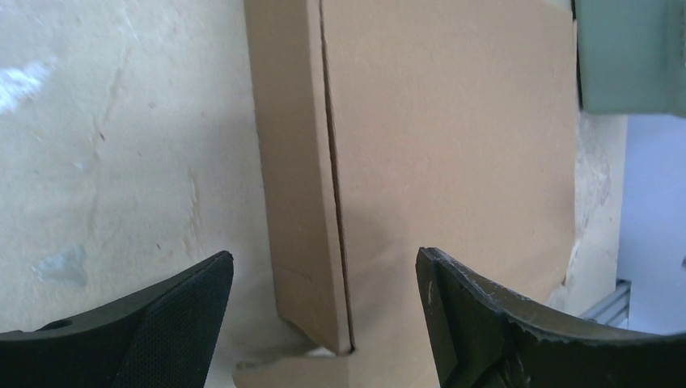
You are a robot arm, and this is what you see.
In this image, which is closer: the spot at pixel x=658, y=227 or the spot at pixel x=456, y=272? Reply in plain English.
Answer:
The spot at pixel x=456, y=272, I think.
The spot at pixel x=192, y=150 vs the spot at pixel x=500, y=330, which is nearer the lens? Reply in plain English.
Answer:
The spot at pixel x=500, y=330 is closer.
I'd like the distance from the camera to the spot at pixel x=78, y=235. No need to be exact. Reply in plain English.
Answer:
Around 0.14 m.
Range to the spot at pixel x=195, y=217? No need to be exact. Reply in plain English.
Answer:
Looks like 0.17 m.
